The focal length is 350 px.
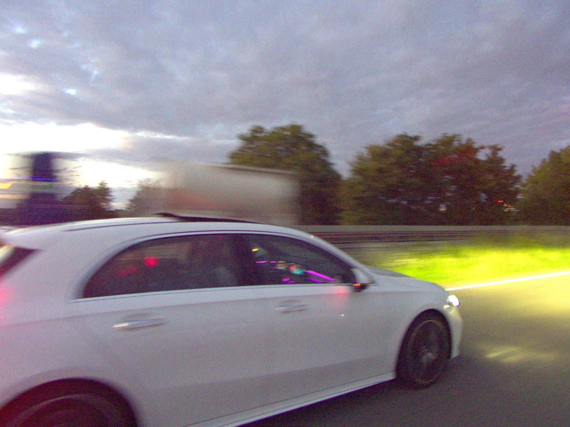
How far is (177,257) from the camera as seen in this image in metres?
2.13

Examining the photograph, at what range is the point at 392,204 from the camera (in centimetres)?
2971

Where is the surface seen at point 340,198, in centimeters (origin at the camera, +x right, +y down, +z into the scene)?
(480, -127, 3015)

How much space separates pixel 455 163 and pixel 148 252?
36553 mm

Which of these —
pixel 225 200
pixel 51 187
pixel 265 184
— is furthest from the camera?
pixel 265 184

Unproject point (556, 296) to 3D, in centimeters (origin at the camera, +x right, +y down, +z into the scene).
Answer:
(519, 152, 670)

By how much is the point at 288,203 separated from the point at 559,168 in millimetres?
40577

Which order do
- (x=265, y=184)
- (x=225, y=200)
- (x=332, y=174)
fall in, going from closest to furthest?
(x=225, y=200) → (x=265, y=184) → (x=332, y=174)

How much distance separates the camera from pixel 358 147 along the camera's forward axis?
91.3 ft

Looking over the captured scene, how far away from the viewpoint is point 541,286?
7704 mm

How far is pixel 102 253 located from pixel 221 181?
13071 millimetres

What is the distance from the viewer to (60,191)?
11.7 m

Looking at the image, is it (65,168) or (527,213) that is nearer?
(65,168)

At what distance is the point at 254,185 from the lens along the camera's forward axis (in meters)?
15.7

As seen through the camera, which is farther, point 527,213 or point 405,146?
point 527,213

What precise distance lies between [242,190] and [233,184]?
18.2 inches

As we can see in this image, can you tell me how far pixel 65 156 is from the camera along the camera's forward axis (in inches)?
477

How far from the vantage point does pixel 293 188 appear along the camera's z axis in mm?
16666

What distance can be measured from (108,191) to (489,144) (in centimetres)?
3786

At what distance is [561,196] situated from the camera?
1744 inches

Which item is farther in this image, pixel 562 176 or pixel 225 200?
pixel 562 176

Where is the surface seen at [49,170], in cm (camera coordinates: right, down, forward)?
(-796, -138, 1187)

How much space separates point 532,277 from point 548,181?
4207 cm
